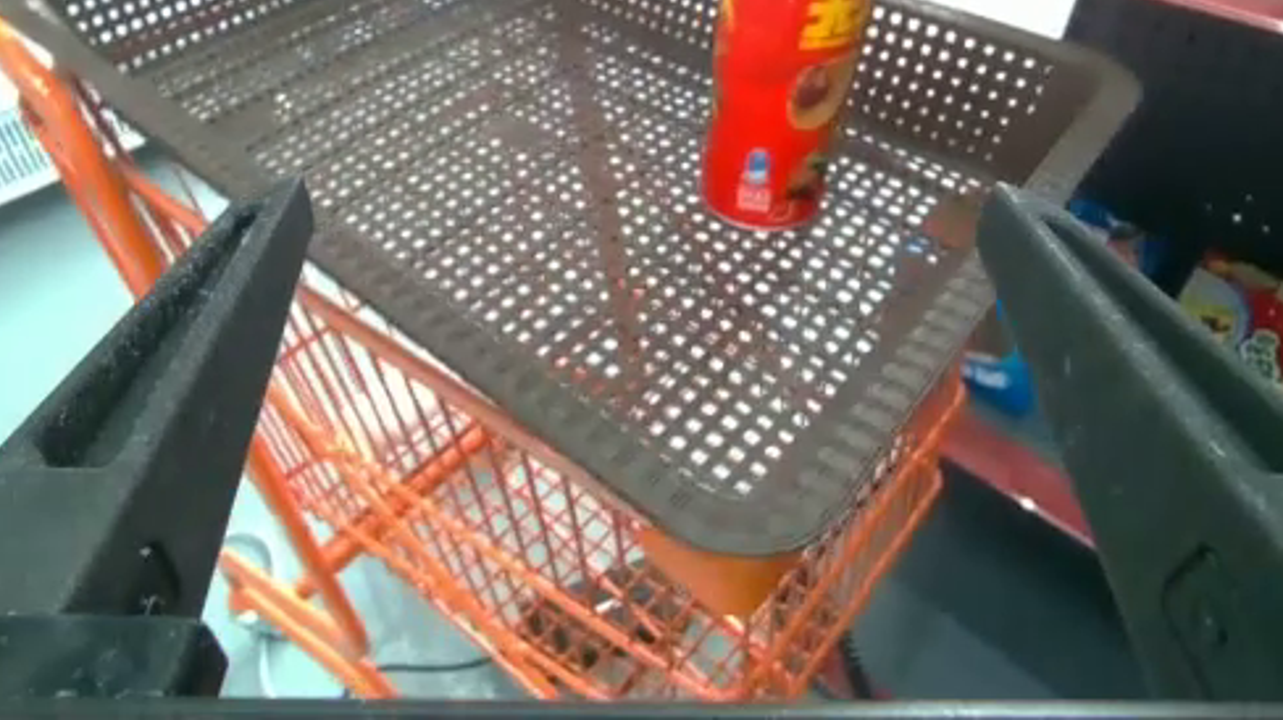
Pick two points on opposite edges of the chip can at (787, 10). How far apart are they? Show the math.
Physical size ≈ 6.2 cm
Edges: (720, 2), (866, 21)
Apparent size = sqrt((866 - 720)^2 + (21 - 2)^2) = 147 px
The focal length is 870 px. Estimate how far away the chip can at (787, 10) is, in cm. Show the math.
Distance = focal length * physical size / apparent size = 870 * 6.2 / 147 = 36.7 cm
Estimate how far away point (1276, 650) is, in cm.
7.3
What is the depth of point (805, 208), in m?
0.435
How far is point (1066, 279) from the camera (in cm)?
10.6
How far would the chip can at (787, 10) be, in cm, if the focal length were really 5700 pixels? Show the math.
Distance = focal length * physical size / apparent size = 5700 * 6.2 / 147 = 240.4 cm
